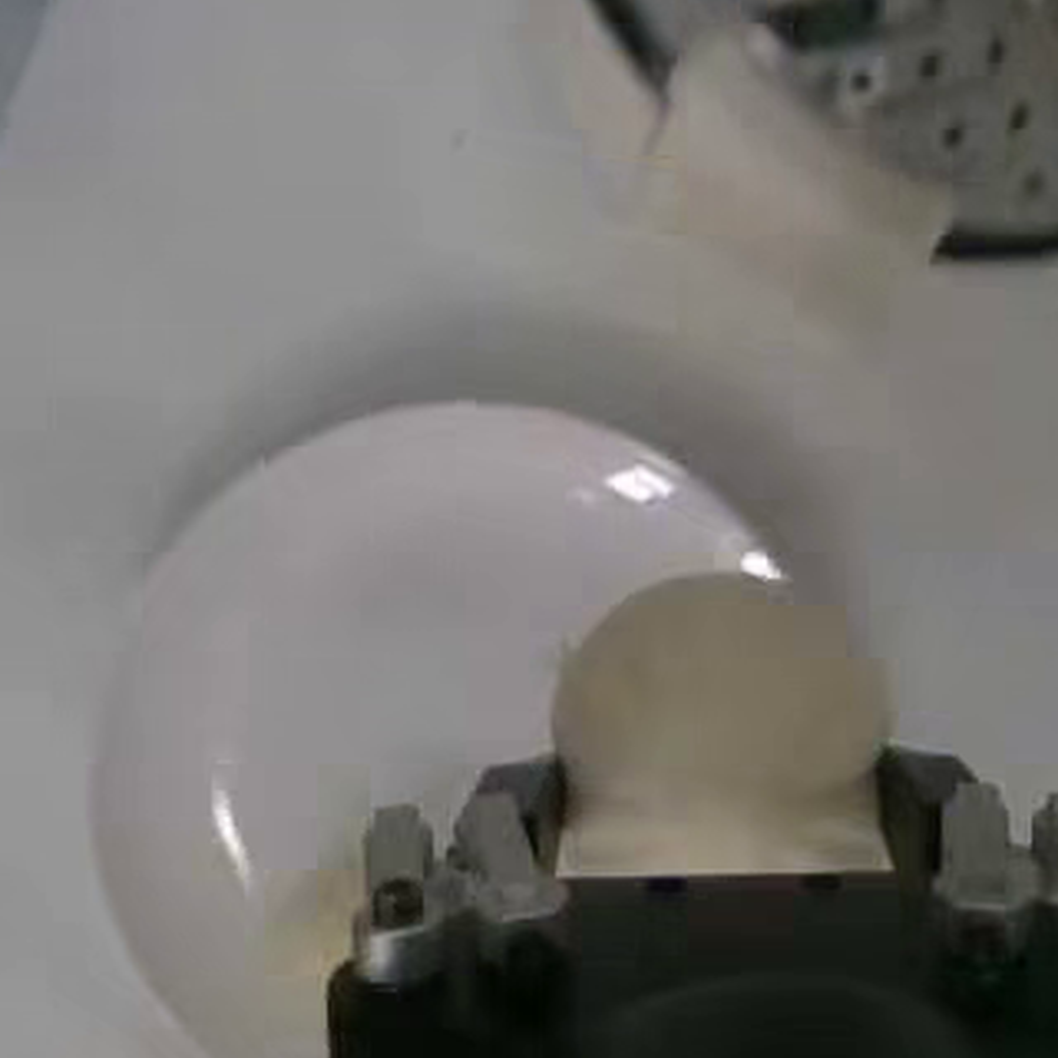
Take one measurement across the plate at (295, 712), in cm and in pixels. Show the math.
Actual size: about 28.4 cm
Edge pixels: (132, 949), (591, 428)
Size in the image = sqrt((591 - 132)^2 + (949 - 428)^2) = 694 px
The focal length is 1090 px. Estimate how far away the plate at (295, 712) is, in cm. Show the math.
Depth = focal length * actual size / size in the image = 1090 * 28.4 / 694 = 44.6 cm
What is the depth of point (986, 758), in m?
0.544
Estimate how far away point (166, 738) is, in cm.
44.6
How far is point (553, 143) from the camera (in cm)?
47.3
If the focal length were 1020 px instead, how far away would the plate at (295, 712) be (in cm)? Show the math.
Depth = focal length * actual size / size in the image = 1020 * 28.4 / 694 = 41.7 cm
